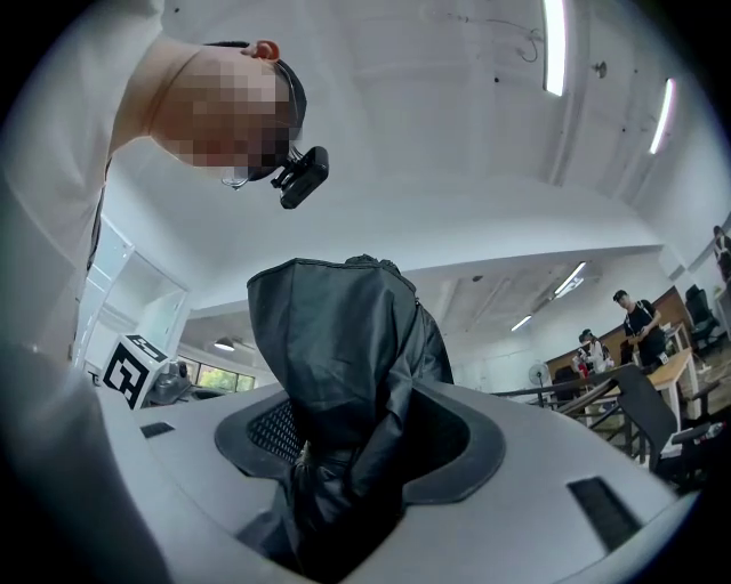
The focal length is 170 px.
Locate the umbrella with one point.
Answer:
[343,341]

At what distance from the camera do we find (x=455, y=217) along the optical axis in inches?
60.86

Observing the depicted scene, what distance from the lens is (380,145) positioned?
1.711m

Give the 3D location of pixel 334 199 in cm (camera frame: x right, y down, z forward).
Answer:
(-43.1, -128.4, 219.8)

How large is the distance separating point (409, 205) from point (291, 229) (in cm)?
146.4

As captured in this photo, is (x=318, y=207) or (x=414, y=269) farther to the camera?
(x=318, y=207)

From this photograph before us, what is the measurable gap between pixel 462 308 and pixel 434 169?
414.6 centimetres

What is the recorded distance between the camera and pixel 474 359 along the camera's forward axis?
5541mm

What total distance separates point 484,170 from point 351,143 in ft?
5.974

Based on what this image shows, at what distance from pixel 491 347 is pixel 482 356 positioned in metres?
0.534

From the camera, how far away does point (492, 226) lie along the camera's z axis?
138.4cm

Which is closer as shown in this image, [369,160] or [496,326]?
[369,160]

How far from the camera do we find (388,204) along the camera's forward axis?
6.104 ft

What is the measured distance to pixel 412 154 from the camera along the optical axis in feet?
5.851

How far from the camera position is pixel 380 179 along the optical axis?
2.075m

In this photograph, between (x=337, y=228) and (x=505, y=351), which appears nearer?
(x=337, y=228)

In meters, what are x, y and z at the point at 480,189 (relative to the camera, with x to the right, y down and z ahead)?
(1.420, -1.266, 1.726)

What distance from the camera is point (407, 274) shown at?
134.8 cm
